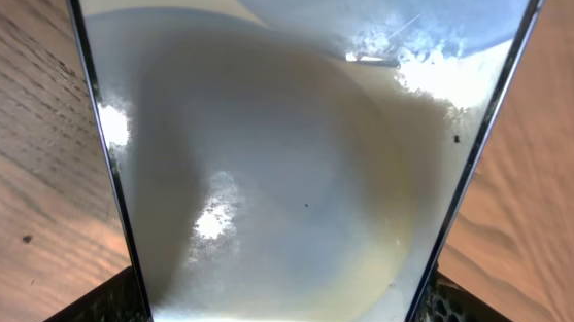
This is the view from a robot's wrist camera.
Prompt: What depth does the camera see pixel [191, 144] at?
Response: 0.071m

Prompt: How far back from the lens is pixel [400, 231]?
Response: 0.081m

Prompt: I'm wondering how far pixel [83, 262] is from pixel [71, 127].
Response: 0.063m

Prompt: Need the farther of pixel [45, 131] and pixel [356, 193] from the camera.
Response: pixel [45, 131]

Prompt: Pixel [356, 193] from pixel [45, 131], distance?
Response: 0.095m

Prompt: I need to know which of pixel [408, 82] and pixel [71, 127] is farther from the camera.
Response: pixel [71, 127]

